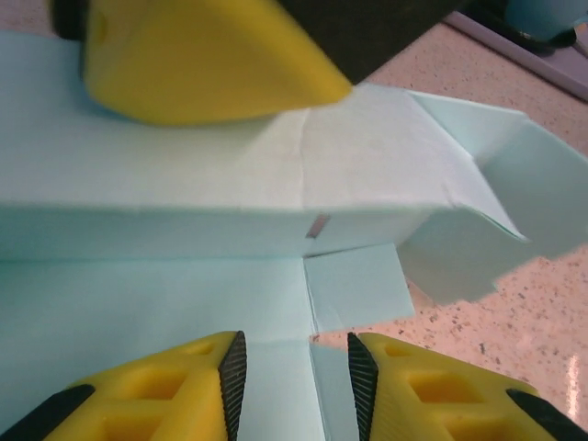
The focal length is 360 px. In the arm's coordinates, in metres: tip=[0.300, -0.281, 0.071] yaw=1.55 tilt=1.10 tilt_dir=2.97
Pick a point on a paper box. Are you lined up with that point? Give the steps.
Paper box: pixel (111, 271)
Going straight down, the gripper lands at: (257, 389)
Offset right in the picture ~ -0.065 m
Offset up in the picture ~ 0.042 m
Picture right, in the arm's axes = (cos(yaw), sin(yaw)) = (cos(1.55), sin(1.55)) = (0.021, 1.000)
Picture up, in the arm's axes = (-sin(yaw), cos(yaw)) = (-1.000, 0.021)
Move = offset right * picture right + offset up * picture up = -0.065 * (0.021, 1.000) + 0.042 * (-1.000, 0.021) = (-0.043, -0.064) m
Goal = tip + move = (0.300, -0.281) + (-0.043, -0.064) = (0.257, -0.345) m
Length of the move = sqrt((-0.043)**2 + (-0.064)**2) = 0.077 m
Lined up (within 0.02 m)? 0.077 >= 0.02, so no
